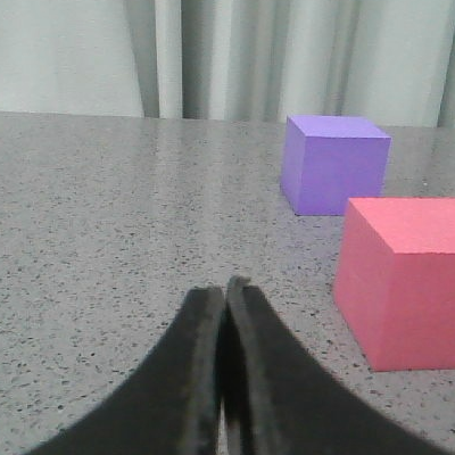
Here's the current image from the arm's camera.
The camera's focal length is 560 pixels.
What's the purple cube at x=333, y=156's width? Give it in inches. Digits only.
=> 3.2
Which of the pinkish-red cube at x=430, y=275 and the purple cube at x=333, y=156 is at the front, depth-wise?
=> pinkish-red cube
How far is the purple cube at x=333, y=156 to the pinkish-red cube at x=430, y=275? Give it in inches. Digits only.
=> 6.5
